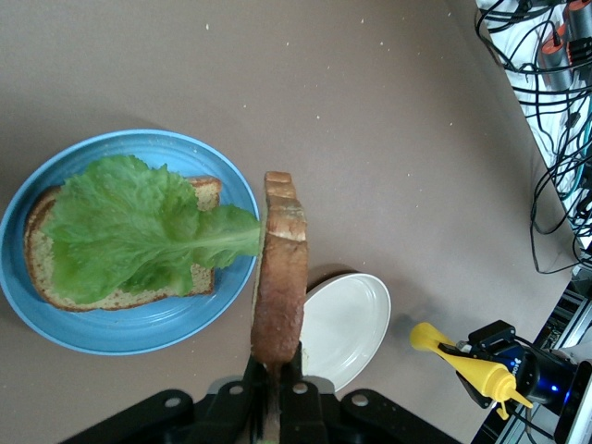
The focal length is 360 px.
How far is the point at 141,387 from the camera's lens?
0.37m

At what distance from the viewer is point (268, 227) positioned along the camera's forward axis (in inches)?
4.73

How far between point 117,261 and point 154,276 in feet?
0.12

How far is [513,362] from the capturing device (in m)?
0.50

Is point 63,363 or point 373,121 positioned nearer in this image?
point 63,363

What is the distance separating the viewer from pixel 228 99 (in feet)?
1.04

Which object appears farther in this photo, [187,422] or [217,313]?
[217,313]

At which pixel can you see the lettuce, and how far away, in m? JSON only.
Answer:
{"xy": [130, 228], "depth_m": 0.259}

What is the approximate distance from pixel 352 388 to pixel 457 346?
0.628 ft

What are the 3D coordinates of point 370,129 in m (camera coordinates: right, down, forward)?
(0.085, -0.115, 0.424)

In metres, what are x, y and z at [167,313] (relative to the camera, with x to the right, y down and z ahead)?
(-0.127, 0.084, 0.346)

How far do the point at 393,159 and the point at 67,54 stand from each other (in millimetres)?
360

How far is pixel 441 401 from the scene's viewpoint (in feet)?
2.90

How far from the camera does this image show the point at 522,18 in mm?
493

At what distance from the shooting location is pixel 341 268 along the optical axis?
0.48 metres

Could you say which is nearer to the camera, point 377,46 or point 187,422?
point 187,422

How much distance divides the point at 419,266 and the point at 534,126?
1.132 ft

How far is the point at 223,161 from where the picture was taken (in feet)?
1.00
